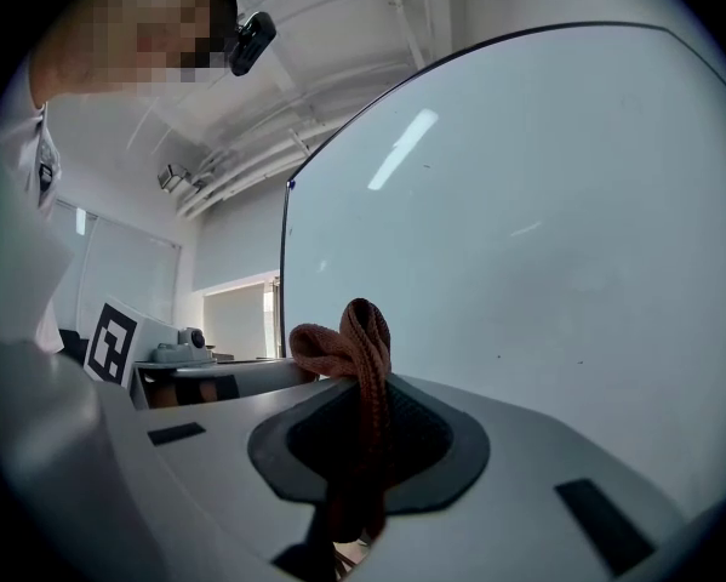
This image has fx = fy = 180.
Depth to the surface at x=239, y=166, please.
58.4 inches
Find the depth of the board near x=529, y=256.
5.5 inches
Tell me how far into the scene the cloth near x=353, y=342 sits, measured from the camera.
4.3 inches
